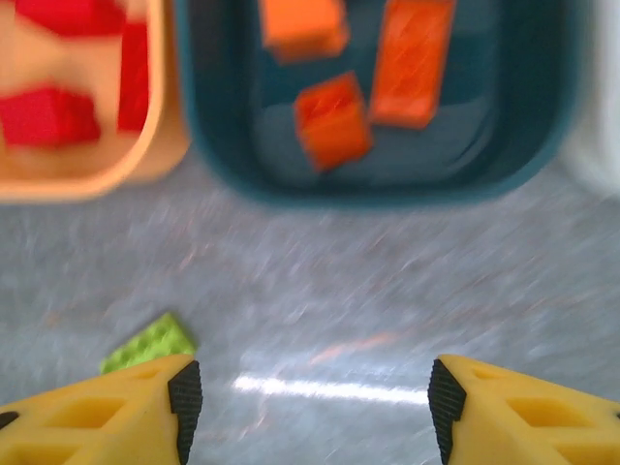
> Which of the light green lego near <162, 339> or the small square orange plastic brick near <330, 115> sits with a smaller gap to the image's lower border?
The light green lego.
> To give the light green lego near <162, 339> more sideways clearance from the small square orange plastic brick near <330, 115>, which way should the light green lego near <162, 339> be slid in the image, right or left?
Left.
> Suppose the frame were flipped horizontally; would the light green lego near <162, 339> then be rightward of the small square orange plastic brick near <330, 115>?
Yes.
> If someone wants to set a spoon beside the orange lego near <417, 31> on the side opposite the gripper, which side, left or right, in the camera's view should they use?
Right.
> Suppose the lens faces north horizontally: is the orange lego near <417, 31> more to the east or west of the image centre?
East.
